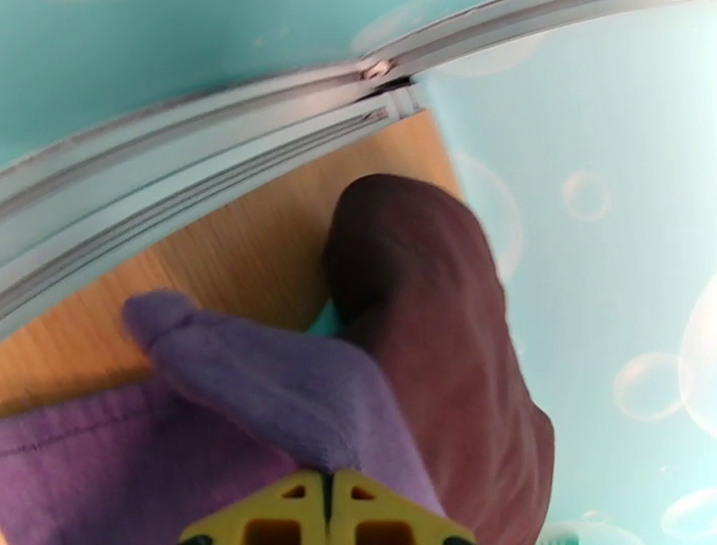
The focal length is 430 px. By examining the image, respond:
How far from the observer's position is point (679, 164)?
271mm

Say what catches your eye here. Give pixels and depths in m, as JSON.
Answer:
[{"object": "brown cloth", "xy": [427, 311], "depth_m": 0.165}]

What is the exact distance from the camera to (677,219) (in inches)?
11.53

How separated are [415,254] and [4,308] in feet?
0.54

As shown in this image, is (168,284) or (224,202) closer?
(168,284)

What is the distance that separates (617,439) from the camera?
0.42 m

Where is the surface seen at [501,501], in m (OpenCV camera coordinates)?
(0.099, 0.153, 0.244)

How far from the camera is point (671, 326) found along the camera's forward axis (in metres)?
0.34

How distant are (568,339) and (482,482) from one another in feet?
0.84

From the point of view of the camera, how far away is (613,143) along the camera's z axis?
0.30 metres

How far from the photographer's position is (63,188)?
16.6 centimetres

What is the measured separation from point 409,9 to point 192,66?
0.468 feet

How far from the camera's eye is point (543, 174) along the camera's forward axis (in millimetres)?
354

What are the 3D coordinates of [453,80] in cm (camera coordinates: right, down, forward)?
(8.9, -17.5, 35.7)

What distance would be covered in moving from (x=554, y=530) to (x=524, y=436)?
0.49m

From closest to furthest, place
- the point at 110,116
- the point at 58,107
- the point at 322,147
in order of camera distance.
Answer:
the point at 58,107 < the point at 110,116 < the point at 322,147

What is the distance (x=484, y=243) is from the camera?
0.23 meters

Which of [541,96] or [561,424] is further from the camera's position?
[561,424]
